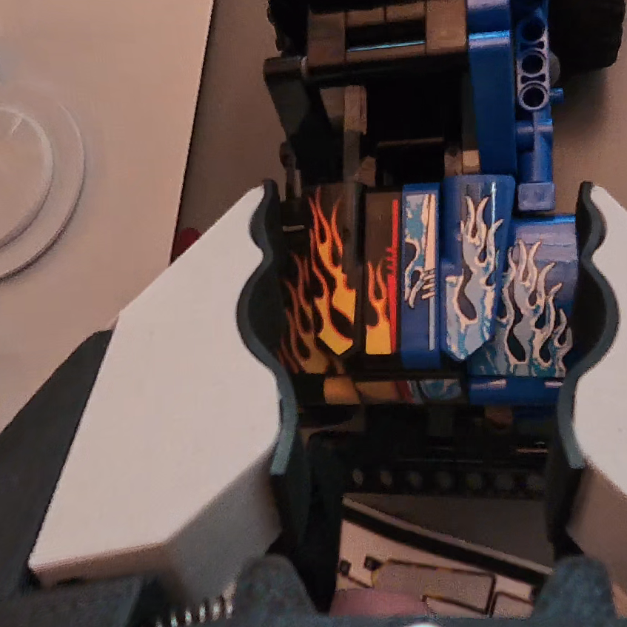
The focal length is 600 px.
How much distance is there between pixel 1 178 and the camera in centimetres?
26.5

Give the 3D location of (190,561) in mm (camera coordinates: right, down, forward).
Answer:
(-12, 26, 70)

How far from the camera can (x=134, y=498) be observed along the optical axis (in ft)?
0.244

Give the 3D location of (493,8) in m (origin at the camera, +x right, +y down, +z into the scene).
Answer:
(0.034, -0.057, 0.102)

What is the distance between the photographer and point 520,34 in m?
0.121

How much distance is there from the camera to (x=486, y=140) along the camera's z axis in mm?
116

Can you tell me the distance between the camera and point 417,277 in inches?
4.67

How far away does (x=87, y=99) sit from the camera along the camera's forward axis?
268mm

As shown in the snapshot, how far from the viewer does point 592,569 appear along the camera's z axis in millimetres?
58

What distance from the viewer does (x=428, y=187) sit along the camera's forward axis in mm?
118

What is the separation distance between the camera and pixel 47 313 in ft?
0.847

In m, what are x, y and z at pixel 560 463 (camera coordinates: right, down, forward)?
(0.031, 0.018, 0.072)
